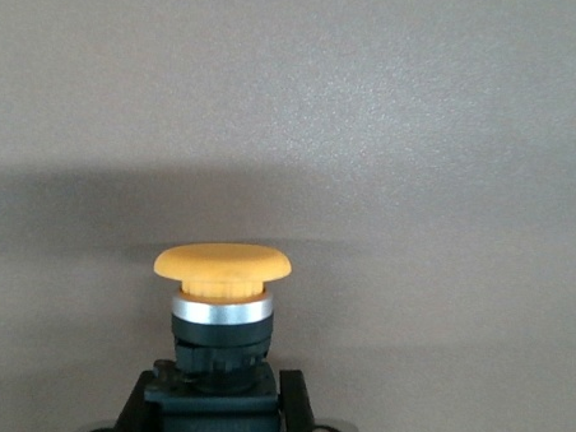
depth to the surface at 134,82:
16.0 cm
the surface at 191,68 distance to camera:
16.1 cm
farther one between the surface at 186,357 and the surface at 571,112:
The surface at 571,112
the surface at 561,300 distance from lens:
18.1 cm
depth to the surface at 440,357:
17.9 cm
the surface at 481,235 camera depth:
17.6 cm
